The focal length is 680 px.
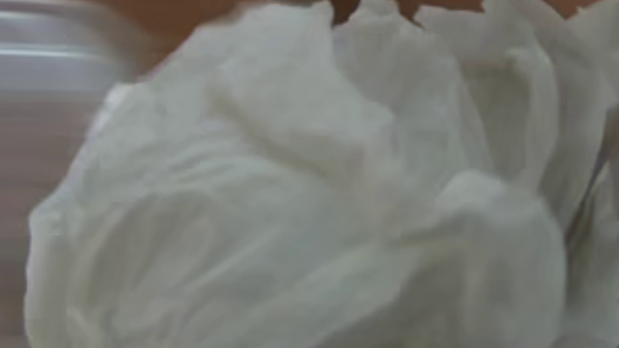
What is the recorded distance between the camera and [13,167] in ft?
0.853

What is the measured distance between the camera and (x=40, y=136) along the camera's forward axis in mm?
260

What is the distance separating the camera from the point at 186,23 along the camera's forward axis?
0.259 meters

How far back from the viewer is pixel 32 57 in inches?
10.27

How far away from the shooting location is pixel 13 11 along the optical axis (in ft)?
0.858

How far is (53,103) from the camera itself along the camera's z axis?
0.854ft

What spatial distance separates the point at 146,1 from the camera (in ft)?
0.853

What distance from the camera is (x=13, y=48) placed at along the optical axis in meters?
0.261

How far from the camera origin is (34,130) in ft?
0.854
